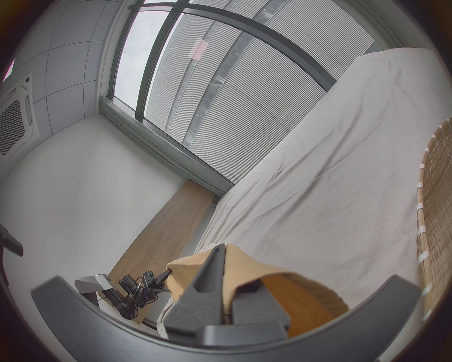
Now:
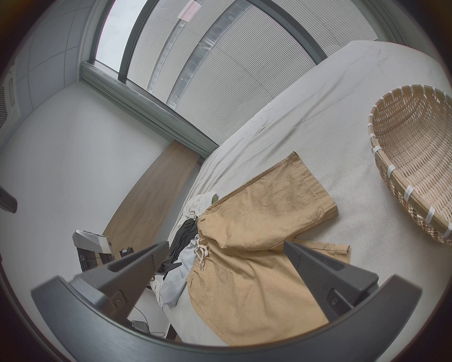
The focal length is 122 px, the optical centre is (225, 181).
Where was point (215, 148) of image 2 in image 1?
[230, 187]
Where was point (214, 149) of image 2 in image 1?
[229, 188]
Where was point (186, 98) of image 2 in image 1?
[201, 137]
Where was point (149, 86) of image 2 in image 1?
[164, 126]
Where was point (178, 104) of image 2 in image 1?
[194, 142]
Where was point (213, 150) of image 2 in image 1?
[228, 189]
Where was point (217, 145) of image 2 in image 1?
[233, 183]
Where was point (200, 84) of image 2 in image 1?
[212, 124]
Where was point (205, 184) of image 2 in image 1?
[219, 230]
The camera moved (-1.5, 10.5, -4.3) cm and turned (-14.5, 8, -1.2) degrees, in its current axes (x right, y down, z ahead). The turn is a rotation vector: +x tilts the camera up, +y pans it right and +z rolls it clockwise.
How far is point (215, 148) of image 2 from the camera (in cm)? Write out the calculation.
In image 1: (230, 187)
Lens distortion: small
Without the rotation = (230, 187) rotated by (14.5, -8, 1.2) degrees = (213, 156)
Disparity in y = 156 - 148 = 8 px, too small to triangulate
Depth ≈ 143.4 cm
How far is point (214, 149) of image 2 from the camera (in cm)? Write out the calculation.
In image 1: (229, 188)
Lens distortion: small
Without the rotation = (229, 188) rotated by (14.5, -8, 1.2) degrees = (212, 157)
Disparity in y = 157 - 149 = 8 px, too small to triangulate
Depth ≈ 144.2 cm
